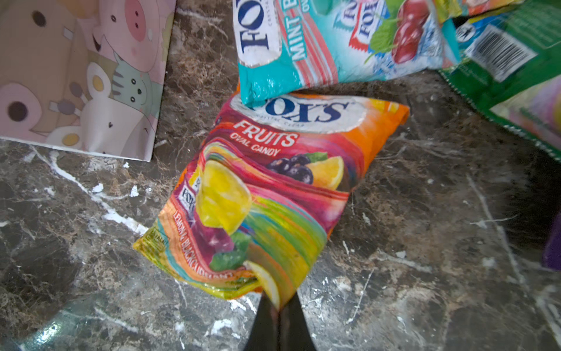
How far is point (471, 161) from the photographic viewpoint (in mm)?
152

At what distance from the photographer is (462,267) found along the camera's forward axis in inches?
5.85

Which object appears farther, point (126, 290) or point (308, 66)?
point (126, 290)

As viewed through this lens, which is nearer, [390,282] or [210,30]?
[390,282]

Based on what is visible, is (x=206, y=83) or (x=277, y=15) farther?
(x=206, y=83)

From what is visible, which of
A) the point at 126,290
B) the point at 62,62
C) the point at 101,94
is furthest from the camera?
the point at 126,290

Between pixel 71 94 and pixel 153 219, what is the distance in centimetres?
10.5

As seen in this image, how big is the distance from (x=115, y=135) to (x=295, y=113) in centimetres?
13.4

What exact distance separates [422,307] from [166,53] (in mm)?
299

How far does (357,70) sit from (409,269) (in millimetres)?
146

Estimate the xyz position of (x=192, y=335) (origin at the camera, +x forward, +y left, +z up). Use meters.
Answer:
(0.170, 0.076, -0.132)

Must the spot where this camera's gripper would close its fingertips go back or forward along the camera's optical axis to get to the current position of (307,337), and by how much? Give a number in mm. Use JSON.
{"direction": "back", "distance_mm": 35}

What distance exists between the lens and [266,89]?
0.14 m

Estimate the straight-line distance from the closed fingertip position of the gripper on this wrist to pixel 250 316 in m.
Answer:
0.10

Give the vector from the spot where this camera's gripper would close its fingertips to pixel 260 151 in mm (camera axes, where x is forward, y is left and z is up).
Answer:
(16, 10, 62)

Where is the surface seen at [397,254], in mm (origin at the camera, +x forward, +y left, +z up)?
(154, -92, -60)

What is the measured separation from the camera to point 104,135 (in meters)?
0.14

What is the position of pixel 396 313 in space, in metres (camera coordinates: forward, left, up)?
(0.152, -0.090, -0.102)

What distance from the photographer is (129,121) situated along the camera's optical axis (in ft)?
0.50

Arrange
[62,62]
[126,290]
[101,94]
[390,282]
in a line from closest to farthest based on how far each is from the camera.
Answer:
[62,62] → [101,94] → [390,282] → [126,290]

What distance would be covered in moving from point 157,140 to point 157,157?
0.01 metres

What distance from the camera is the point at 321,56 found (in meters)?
0.13

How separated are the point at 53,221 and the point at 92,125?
0.14 metres

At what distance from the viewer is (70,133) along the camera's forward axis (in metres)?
0.12

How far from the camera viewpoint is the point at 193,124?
18.0 cm

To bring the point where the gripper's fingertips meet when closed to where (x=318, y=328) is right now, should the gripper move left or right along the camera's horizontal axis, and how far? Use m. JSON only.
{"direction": "right", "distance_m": 0.031}

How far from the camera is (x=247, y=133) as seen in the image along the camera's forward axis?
0.398ft
